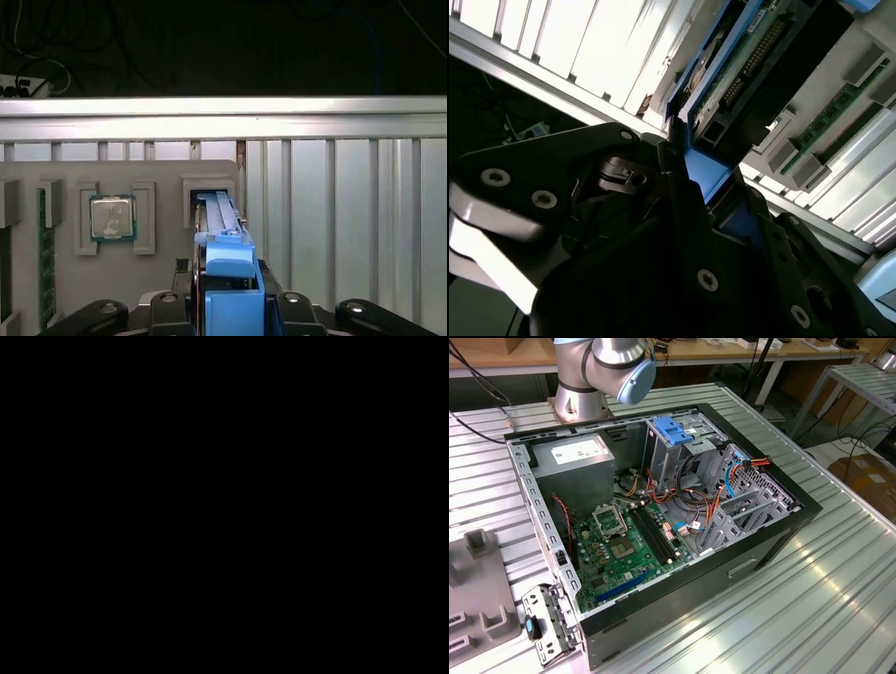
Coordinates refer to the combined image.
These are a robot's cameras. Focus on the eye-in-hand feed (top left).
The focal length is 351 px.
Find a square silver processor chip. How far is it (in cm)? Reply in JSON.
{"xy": [112, 217], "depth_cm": 28.1}
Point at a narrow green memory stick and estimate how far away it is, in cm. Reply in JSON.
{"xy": [46, 252], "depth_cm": 27.4}
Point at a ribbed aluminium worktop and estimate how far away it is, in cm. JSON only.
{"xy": [365, 230], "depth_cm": 31.2}
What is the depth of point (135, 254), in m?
0.293
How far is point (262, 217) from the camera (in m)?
0.308
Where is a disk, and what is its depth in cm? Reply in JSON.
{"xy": [225, 248], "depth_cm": 13.9}
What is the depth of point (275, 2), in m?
1.135
